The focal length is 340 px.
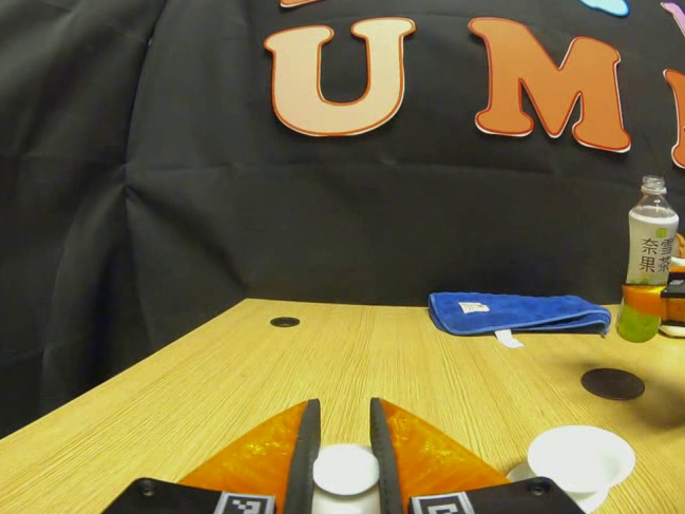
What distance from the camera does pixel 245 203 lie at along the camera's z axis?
68.9cm

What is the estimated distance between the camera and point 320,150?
0.645m

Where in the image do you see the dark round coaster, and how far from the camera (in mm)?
[611,383], 317 mm

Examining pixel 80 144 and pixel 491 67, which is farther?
pixel 491 67

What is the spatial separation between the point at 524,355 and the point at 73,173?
857mm

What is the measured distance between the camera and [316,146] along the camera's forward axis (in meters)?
0.644

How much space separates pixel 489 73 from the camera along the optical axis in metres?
0.545

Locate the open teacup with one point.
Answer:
[579,459]

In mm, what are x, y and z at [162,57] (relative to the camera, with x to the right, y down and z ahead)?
(-417, -527, 569)

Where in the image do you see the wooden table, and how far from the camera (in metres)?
(404, 372), 0.430 metres

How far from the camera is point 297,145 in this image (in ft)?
2.123

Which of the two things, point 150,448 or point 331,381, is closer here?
point 150,448

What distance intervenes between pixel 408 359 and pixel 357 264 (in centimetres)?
29.0

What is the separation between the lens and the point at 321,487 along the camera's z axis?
85mm

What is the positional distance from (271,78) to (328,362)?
2.078 ft

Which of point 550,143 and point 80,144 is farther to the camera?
point 550,143

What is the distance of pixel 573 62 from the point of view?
0.476 m

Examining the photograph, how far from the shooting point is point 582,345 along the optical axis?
458 mm

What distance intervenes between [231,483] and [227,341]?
46.2cm

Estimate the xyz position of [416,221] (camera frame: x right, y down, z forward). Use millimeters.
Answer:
(148, -82, 663)
